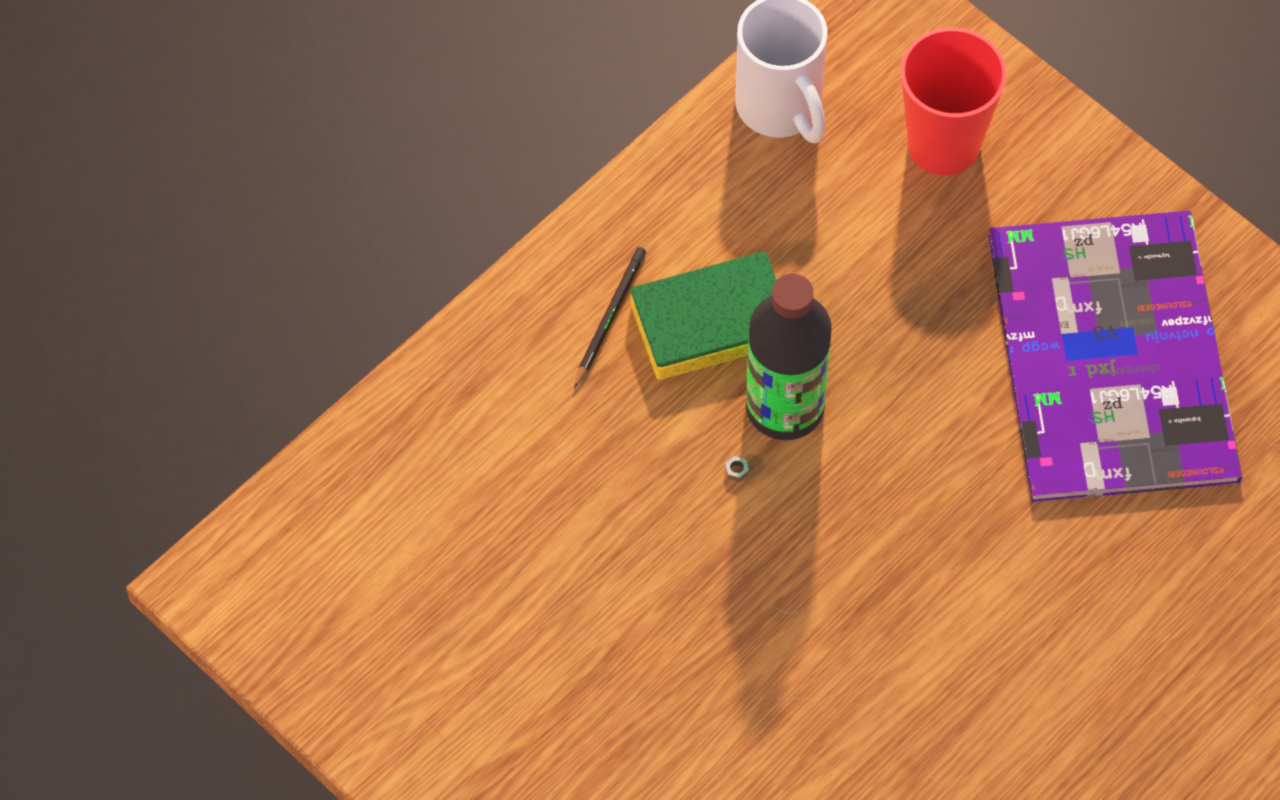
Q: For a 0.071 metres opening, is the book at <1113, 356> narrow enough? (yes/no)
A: no
